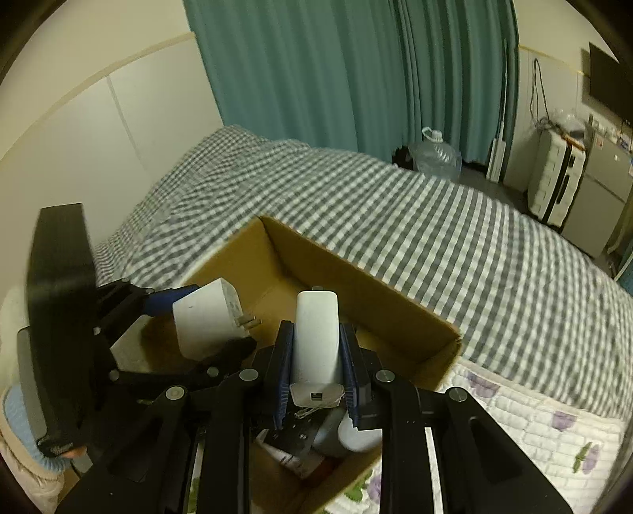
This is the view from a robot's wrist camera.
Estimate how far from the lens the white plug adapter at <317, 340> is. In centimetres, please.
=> Approx. 10.2 centimetres
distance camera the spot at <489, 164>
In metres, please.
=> Approx. 1.462 metres
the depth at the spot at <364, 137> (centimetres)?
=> Approx. 143.1 centimetres
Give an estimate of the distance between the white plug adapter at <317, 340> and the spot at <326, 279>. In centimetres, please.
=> Approx. 14.2 centimetres
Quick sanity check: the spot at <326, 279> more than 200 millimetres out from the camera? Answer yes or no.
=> Yes
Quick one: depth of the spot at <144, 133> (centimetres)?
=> Approx. 55.9 centimetres
